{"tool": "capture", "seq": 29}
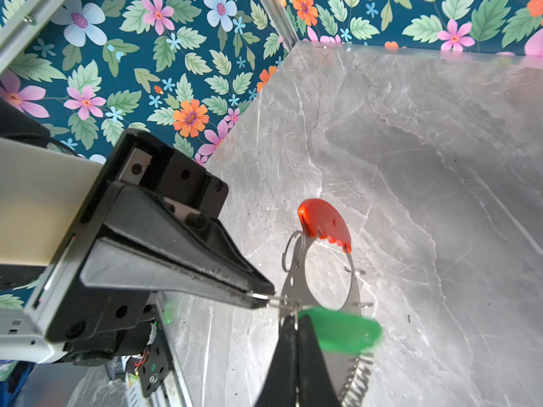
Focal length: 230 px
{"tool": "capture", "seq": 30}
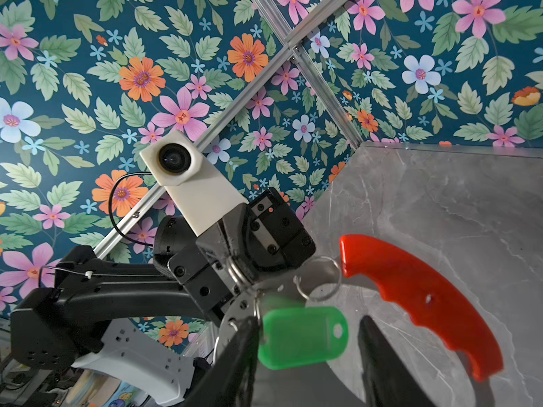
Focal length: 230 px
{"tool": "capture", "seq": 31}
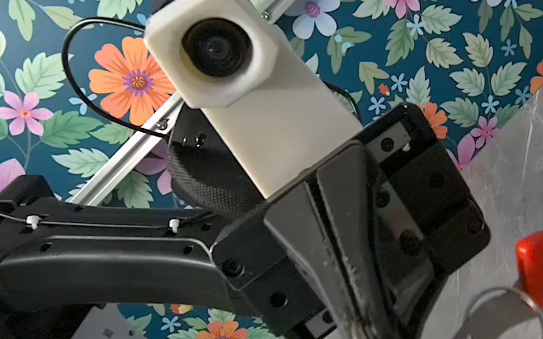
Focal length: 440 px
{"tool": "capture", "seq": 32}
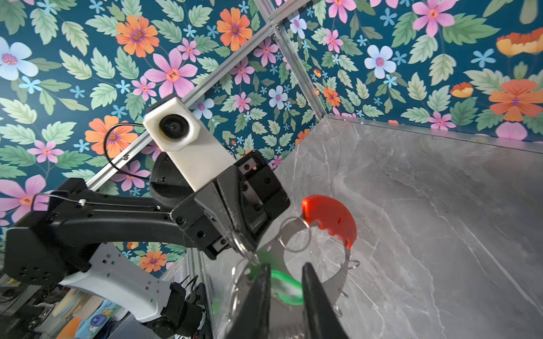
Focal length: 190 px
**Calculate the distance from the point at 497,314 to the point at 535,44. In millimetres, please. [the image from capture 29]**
370 millimetres.

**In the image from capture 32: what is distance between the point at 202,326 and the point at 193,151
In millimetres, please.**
530 millimetres.

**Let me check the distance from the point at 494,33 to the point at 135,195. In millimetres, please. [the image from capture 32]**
982 millimetres.

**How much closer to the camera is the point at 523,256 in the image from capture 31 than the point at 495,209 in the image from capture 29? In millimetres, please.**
139 millimetres.

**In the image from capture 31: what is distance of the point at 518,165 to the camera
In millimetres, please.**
586 millimetres.

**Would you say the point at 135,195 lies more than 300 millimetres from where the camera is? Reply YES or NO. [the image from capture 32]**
YES.

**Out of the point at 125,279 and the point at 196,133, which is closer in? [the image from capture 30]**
The point at 125,279.

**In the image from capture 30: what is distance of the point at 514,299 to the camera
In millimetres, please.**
276 millimetres.

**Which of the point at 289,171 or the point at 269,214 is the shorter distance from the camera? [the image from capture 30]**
The point at 269,214.

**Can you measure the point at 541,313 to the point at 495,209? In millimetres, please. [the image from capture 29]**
111 millimetres.

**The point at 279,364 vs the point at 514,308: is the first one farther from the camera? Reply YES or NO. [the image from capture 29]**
NO.

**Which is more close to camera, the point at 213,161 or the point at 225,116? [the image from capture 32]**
The point at 213,161.

